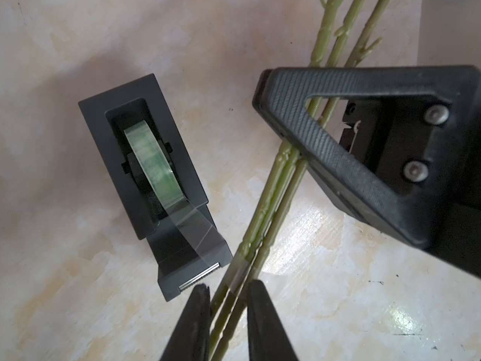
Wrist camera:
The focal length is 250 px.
A gripper heading camera-left to come level with the dispenser halts here. Which error is this, stopped short or overshot? stopped short
Relative to the gripper in the camera image, which side does the dispenser leave unoccupied, right or left? right
